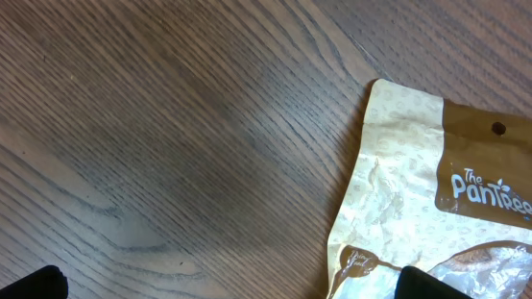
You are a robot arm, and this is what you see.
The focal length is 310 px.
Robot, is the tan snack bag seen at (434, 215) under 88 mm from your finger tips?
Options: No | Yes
No
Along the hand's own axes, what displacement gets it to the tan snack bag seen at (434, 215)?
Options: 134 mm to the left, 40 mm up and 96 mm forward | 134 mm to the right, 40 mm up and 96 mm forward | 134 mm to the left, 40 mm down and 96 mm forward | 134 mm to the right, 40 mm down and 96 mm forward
134 mm to the right, 40 mm down and 96 mm forward
